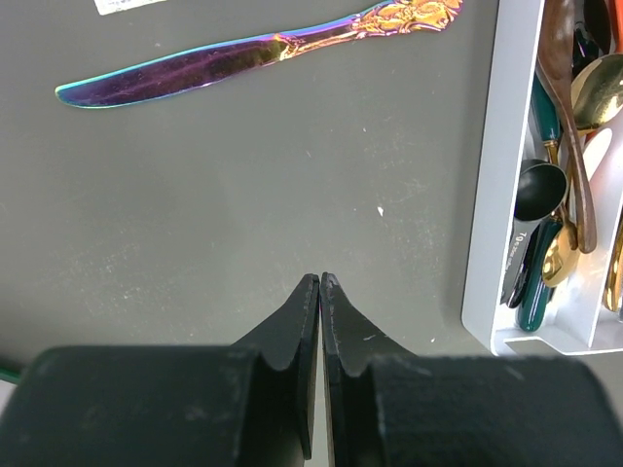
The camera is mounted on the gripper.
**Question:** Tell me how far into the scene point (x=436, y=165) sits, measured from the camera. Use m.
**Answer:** 0.243 metres

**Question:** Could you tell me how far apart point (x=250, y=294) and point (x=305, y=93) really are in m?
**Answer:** 0.127 metres

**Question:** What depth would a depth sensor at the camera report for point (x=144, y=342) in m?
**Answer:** 0.240 metres

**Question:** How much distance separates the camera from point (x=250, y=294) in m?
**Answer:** 0.244 metres

